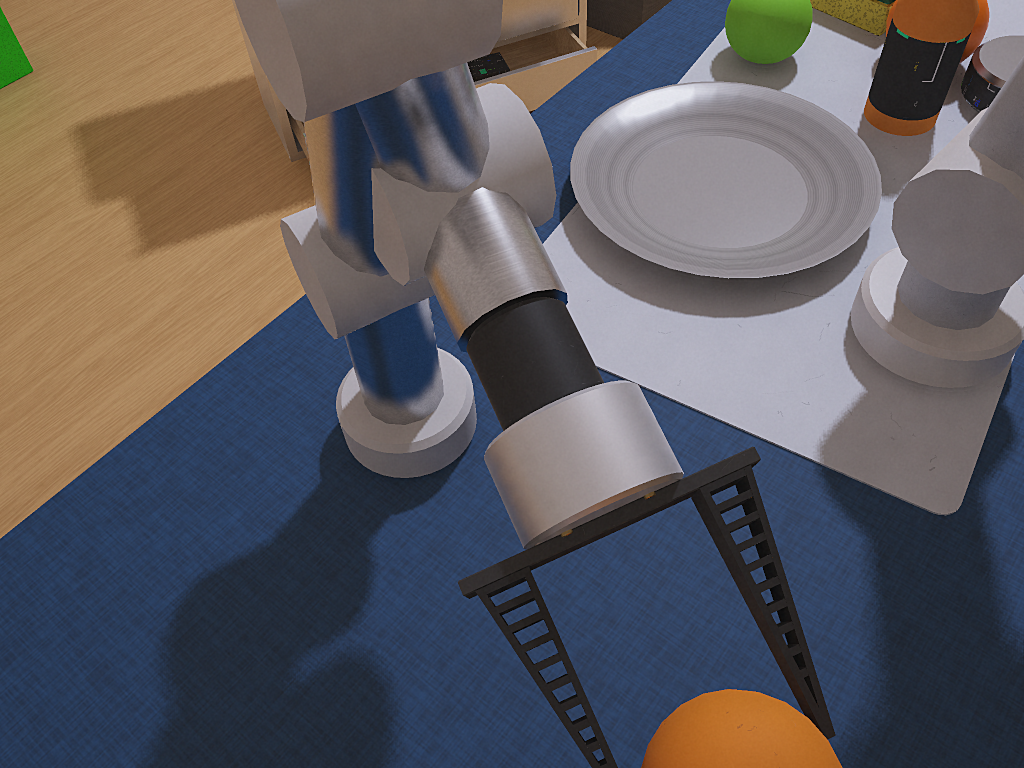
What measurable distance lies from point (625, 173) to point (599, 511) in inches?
17.60

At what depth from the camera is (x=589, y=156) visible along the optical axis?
700 mm

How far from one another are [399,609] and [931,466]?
0.326 metres

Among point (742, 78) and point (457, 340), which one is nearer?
point (457, 340)

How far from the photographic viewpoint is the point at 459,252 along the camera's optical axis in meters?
0.348

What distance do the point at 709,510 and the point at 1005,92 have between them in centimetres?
29.2

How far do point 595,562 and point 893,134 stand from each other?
464mm

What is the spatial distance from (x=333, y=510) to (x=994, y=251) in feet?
1.317

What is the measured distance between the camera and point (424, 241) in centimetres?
35.3

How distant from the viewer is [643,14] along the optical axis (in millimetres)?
1912

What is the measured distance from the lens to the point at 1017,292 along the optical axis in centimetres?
57.0

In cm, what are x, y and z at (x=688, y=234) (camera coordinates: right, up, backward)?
(13.2, 11.1, -66.1)

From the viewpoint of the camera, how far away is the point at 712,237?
0.658 m

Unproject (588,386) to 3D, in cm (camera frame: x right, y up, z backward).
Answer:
(2.9, -0.1, -33.5)

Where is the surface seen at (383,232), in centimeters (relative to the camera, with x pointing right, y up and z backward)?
(-5.4, 6.3, -37.1)

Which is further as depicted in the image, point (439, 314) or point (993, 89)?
point (993, 89)

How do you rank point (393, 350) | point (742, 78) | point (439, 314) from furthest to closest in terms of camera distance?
point (742, 78) > point (439, 314) > point (393, 350)

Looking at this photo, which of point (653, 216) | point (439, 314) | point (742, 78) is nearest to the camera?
point (439, 314)

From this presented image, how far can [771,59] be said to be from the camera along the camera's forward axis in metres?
0.776

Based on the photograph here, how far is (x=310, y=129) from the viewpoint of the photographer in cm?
33.7

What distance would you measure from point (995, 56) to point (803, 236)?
26.0 centimetres

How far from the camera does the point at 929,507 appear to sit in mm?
517
